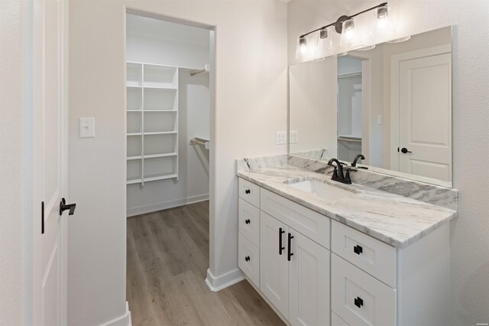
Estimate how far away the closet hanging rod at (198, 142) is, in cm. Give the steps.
Endpoints: (189, 139), (209, 145)
Actual span ≈ 32.1 cm
Span in the image = √((209 - 189)² + (145 - 139)²) = 21 px
Focal length ≈ 270 px
Distance = focal length × actual span / span in the image = 270 × 32.1 / 21 = 412.7 cm
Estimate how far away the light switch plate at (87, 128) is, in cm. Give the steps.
Endpoints: (87, 117), (87, 137)
Actual span ≈ 12.1 cm
Span in the image = 137 - 117 = 20 px
Distance = focal length × actual span / span in the image = 270 × 12.1 / 20 = 163.3 cm
